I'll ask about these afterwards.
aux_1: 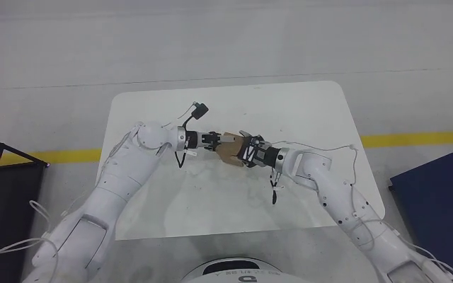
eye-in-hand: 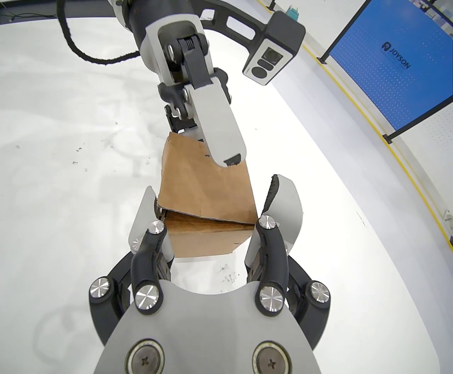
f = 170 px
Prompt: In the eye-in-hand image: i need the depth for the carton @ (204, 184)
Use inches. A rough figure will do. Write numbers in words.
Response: Five inches.

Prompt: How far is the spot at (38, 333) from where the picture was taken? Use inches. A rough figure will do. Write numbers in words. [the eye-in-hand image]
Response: Six inches.

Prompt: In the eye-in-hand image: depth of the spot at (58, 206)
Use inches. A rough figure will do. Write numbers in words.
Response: Eight inches.

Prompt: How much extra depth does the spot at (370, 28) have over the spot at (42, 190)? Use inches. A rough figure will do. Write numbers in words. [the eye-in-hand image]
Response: Fifty-seven inches.

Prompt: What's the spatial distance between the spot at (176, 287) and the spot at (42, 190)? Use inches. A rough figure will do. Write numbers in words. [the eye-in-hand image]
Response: Nine inches.

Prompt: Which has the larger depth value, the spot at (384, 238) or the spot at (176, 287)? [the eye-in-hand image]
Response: The spot at (384, 238).

